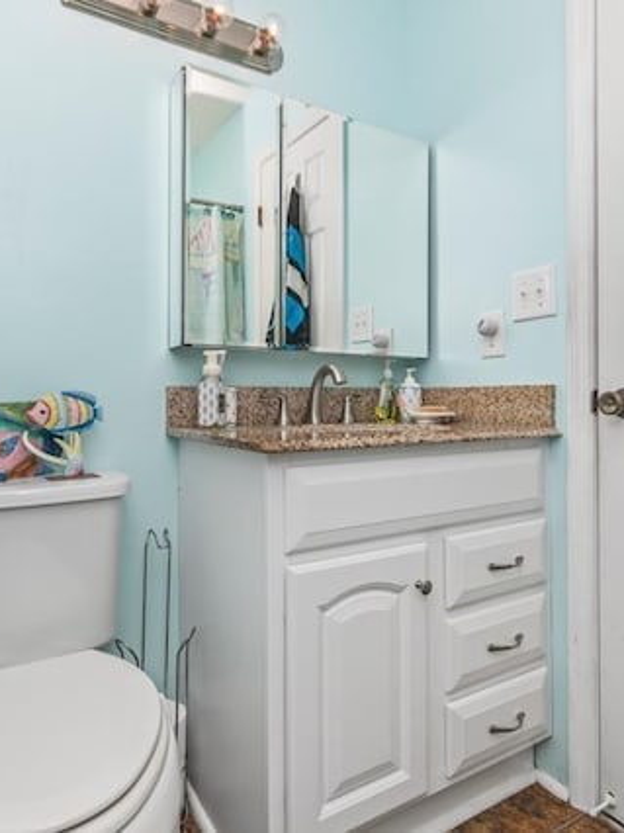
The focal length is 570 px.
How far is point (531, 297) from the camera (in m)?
1.421
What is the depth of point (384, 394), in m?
1.750
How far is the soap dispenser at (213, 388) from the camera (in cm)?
144.3
